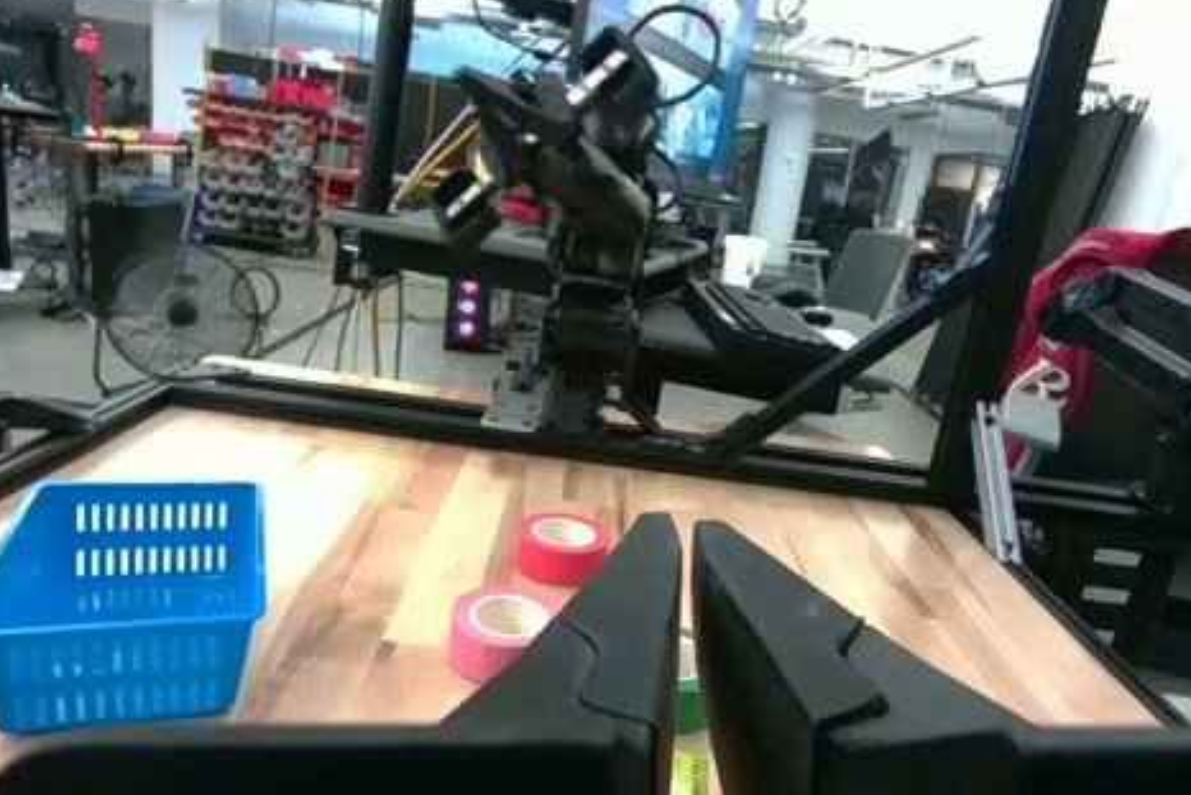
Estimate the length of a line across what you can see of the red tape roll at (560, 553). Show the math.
Real size ≈ 5.1 cm
Edges: (557, 584), (566, 516)
Apparent size = √((566 - 557)² + (584 - 516)²) = 69 px
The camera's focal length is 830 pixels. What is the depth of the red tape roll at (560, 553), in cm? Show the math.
Distance from the camera = focal length · real size / apparent size = 830 · 5.1 / 69 = 61.3 cm
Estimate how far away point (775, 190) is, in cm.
478.7
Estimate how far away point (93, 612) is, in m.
0.48
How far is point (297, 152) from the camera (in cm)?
441.8
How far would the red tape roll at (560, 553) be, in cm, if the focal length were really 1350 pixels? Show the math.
Distance from the camera = focal length · real size / apparent size = 1350 · 5.1 / 69 = 99.8 cm
